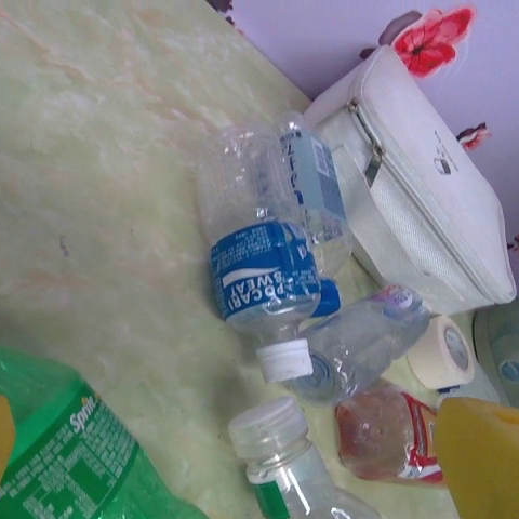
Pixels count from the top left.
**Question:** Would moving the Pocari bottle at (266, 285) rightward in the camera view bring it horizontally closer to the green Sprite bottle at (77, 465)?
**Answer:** No.

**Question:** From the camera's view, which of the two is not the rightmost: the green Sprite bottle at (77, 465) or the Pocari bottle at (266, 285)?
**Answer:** The green Sprite bottle.

